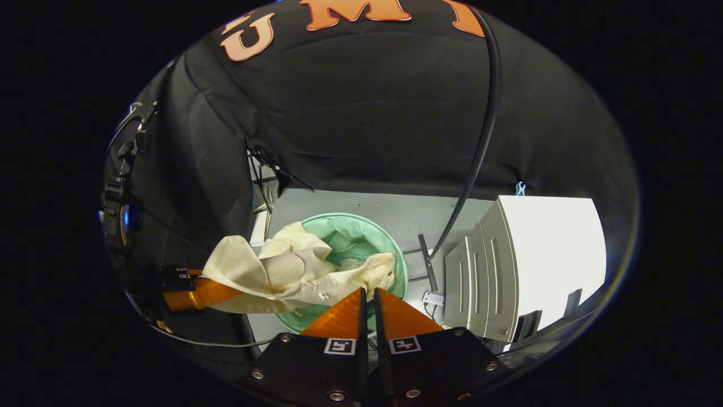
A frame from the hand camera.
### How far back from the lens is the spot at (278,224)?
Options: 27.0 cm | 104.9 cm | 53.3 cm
104.9 cm

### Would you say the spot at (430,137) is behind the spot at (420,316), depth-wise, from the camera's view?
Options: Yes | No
Yes

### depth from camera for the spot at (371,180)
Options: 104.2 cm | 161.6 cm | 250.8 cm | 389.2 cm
104.2 cm

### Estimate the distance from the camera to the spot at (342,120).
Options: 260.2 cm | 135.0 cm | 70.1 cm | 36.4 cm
70.1 cm

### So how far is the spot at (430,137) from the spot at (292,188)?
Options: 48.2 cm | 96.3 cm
96.3 cm

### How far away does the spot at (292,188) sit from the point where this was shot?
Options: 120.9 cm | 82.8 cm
120.9 cm

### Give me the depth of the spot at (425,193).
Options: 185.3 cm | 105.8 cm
105.8 cm

